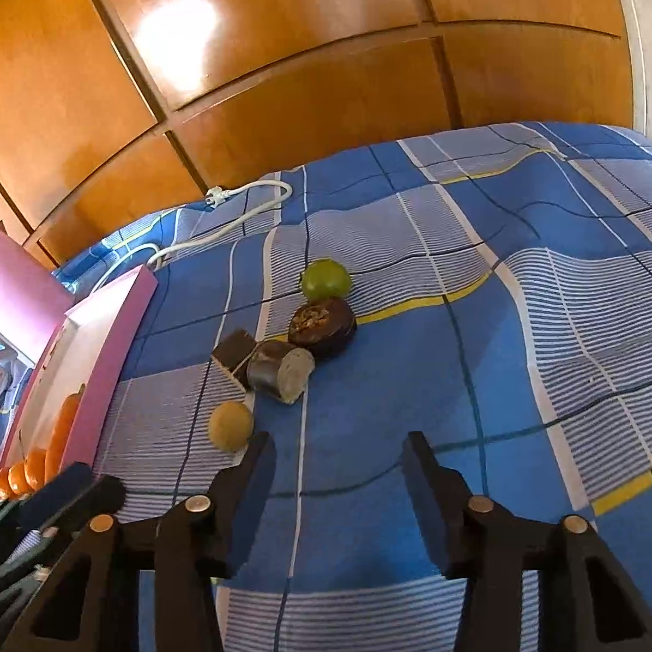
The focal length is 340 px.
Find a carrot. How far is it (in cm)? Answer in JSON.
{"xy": [71, 405], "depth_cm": 22.4}
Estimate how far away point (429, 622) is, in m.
0.095
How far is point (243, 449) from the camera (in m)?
0.178
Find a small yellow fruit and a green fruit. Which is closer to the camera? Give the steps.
Small yellow fruit: pixel (231, 422), depth ≈ 17.3 cm
Green fruit: pixel (325, 277), depth ≈ 21.6 cm
Compare the depths: 17.3 < 21.6
Closer: small yellow fruit
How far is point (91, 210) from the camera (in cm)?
42.8
